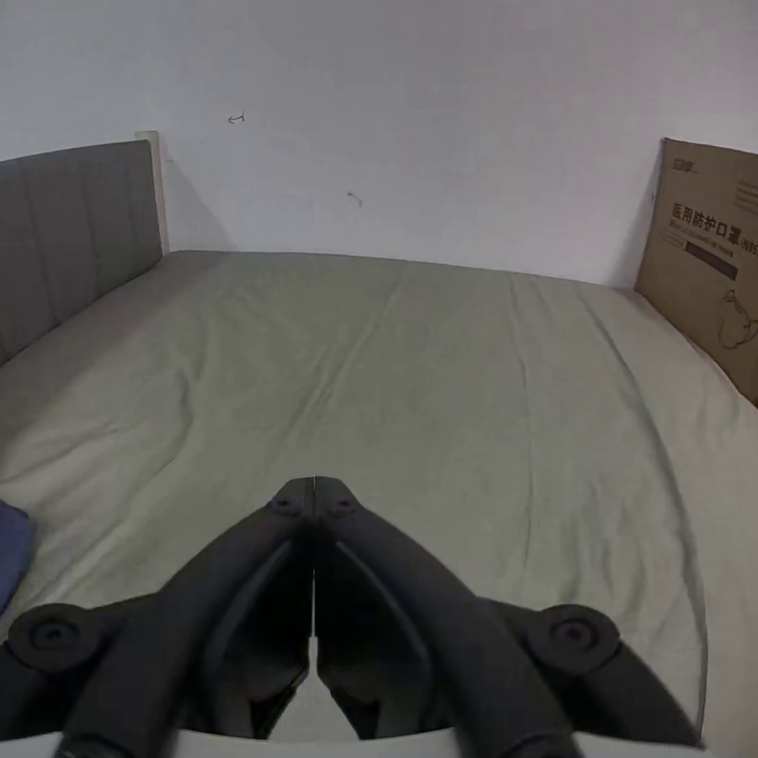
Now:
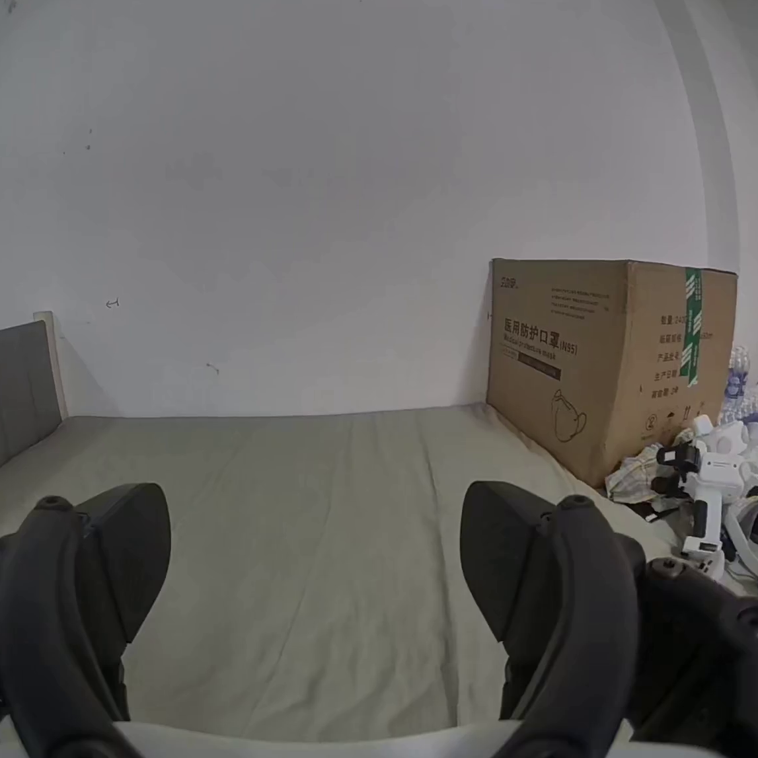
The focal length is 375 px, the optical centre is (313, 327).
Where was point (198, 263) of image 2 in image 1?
[348, 75]
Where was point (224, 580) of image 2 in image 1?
[426, 448]
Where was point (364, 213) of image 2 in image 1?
[544, 51]
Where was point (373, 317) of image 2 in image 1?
[544, 167]
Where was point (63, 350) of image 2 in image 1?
[169, 176]
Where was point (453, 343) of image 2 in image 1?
[617, 216]
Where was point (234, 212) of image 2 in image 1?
[396, 24]
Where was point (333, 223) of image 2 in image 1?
[510, 54]
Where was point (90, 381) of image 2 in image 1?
[201, 211]
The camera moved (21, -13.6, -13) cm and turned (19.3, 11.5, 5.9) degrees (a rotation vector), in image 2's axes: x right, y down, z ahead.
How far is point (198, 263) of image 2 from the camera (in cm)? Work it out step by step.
Same point in image 1: (348, 75)
Lens distortion: too large to triangulate
Depth by eye ≈ 110.7 cm
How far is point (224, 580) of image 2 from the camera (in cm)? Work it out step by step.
Same point in image 1: (426, 448)
Lens distortion: too large to triangulate
Depth by eye ≈ 48.3 cm
